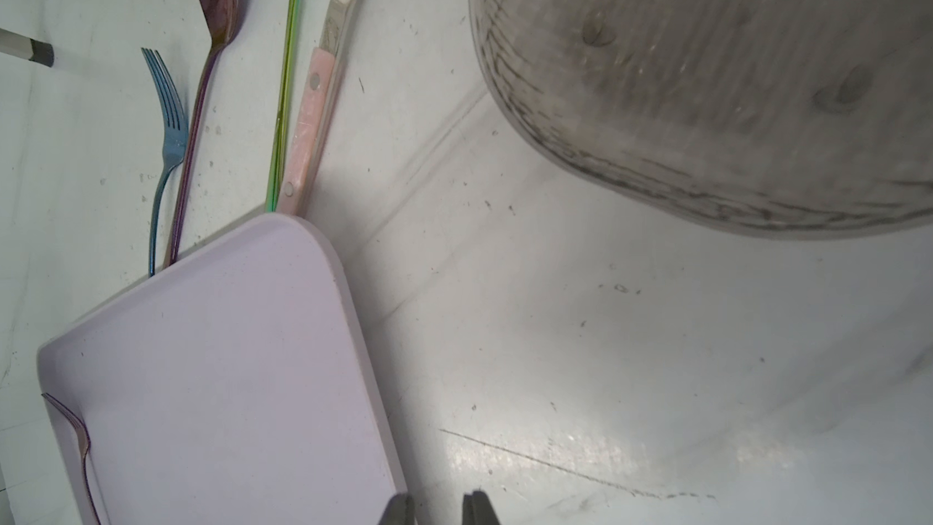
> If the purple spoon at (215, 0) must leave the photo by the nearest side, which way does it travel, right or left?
left
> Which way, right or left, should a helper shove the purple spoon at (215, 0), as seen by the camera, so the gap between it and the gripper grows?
left
